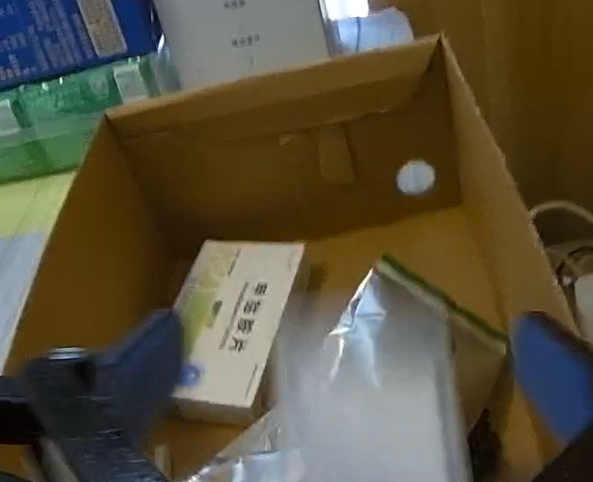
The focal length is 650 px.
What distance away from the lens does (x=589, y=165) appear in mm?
826

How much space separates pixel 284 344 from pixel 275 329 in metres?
0.011

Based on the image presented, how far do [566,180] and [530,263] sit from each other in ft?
2.192

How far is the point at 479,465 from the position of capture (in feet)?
0.963

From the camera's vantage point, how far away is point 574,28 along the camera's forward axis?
69.2cm

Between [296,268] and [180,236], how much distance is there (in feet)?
0.313

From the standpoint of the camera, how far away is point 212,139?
15.40 inches

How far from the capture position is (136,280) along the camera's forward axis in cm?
38.7

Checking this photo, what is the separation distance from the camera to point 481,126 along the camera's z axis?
28.7cm

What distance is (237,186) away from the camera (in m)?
0.415

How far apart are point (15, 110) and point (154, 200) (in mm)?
212

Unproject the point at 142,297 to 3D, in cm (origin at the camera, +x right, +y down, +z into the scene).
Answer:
(-9.2, 3.5, 39.0)

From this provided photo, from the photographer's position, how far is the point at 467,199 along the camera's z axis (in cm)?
39.6

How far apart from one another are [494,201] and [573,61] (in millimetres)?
525

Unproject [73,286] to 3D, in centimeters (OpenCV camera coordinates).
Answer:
(-10.9, 2.4, 31.2)

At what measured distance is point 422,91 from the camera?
37.0cm

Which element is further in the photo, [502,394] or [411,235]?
[411,235]

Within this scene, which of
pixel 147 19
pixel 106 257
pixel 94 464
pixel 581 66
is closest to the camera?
pixel 94 464

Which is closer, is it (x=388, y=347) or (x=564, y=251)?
(x=388, y=347)

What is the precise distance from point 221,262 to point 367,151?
0.112m

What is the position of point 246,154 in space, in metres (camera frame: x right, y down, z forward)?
(-0.030, -0.051, 0.398)

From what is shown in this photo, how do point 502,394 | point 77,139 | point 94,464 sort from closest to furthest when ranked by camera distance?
point 94,464 → point 502,394 → point 77,139

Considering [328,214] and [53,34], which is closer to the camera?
[328,214]
